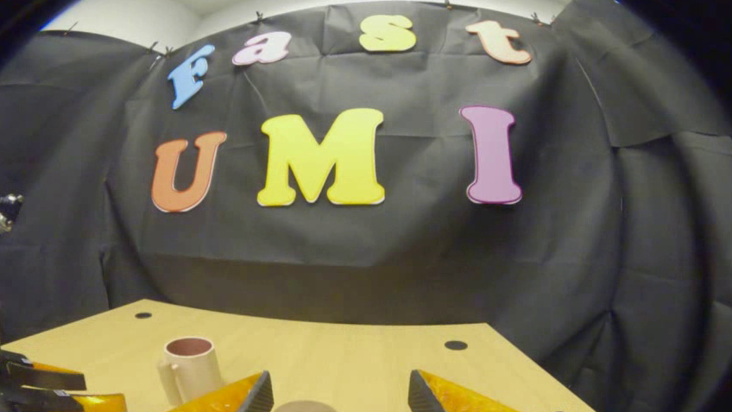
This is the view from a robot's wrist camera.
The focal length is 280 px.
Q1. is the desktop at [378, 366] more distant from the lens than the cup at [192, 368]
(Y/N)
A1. Y

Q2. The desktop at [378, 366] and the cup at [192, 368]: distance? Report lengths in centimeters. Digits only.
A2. 33.8

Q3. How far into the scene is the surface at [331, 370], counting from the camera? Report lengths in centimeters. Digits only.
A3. 42.0

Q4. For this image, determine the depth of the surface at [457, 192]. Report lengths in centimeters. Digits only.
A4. 66.8

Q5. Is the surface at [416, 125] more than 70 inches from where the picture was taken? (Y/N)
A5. N

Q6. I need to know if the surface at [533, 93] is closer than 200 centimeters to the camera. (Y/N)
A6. Y

